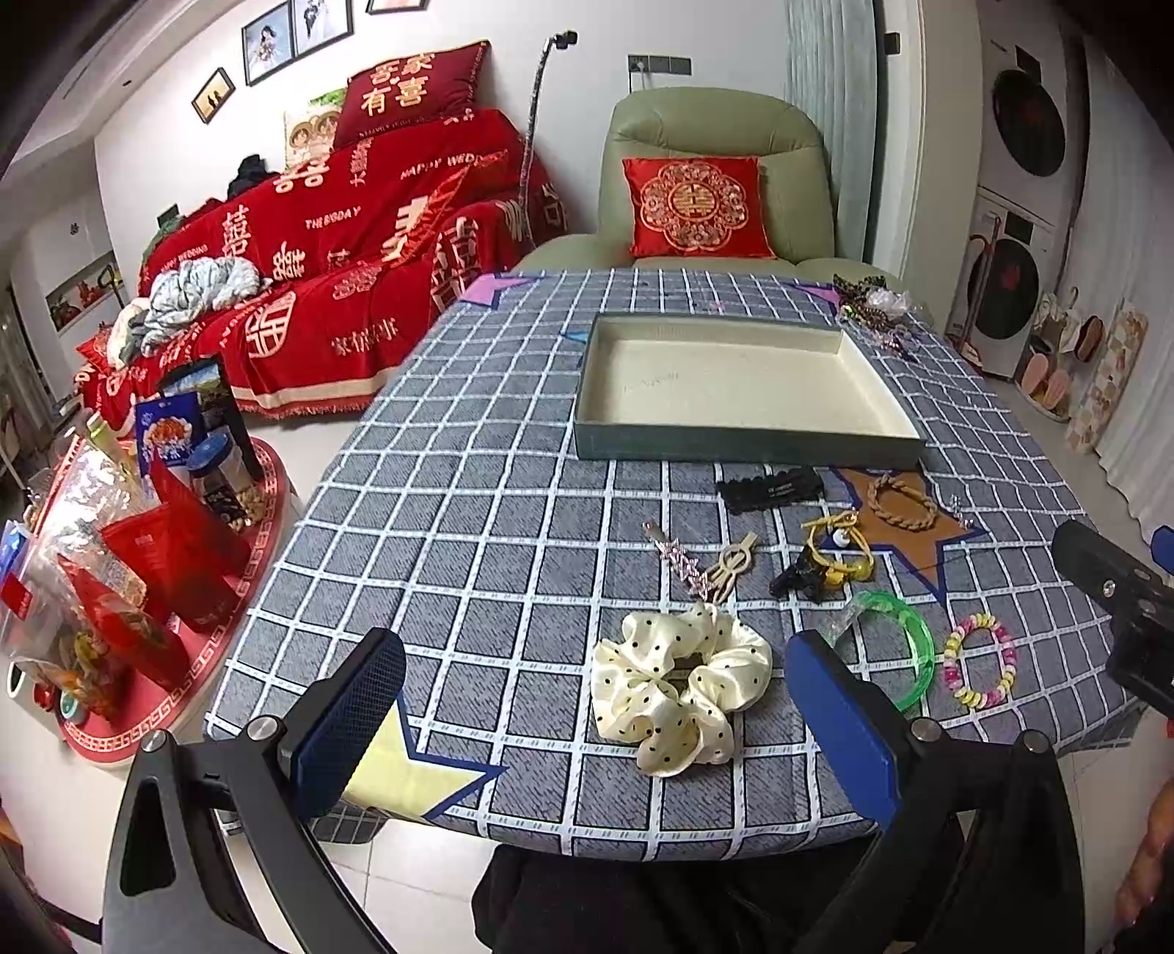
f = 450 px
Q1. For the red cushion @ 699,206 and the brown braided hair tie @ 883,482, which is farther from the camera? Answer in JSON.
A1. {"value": "red cushion"}

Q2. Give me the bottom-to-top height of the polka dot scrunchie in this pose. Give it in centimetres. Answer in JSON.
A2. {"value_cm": 5.3}

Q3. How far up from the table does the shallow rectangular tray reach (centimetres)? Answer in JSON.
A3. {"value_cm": 3.4}

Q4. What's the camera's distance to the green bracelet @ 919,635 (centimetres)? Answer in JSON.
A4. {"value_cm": 21.5}

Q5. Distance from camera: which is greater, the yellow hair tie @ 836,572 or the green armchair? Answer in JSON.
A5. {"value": "green armchair"}

